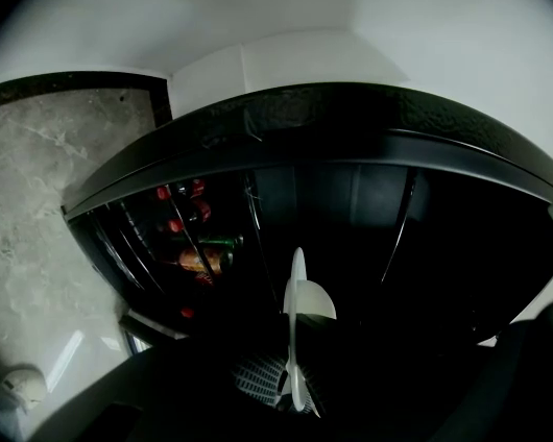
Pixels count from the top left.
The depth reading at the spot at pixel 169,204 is 287 mm.
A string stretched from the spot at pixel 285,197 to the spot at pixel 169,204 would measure 258 mm.
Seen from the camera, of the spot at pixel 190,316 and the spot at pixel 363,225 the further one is the spot at pixel 363,225.
